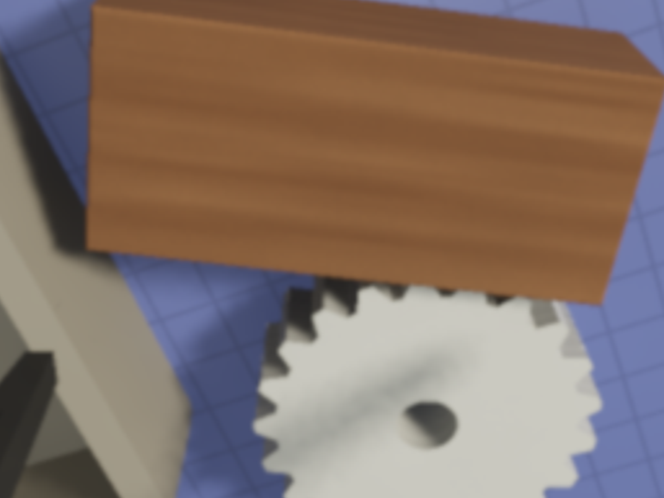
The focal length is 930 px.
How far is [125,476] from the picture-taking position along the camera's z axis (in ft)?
0.492

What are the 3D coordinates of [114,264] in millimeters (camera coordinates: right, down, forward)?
(-38, 3, 161)

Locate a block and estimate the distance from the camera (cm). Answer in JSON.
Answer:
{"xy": [363, 138], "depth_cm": 12.5}

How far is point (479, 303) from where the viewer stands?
14.6 cm

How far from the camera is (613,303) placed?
16.6cm

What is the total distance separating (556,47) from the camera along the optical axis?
128mm

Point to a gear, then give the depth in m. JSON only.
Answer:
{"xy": [430, 447], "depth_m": 0.161}

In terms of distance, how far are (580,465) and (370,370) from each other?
58mm

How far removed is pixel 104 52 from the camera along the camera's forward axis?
0.390 feet

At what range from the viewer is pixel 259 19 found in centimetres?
12.1

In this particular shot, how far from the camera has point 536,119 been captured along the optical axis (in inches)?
4.88

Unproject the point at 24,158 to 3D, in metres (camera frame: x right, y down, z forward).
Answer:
(-0.047, -0.014, 0.140)

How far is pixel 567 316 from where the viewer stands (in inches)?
6.39
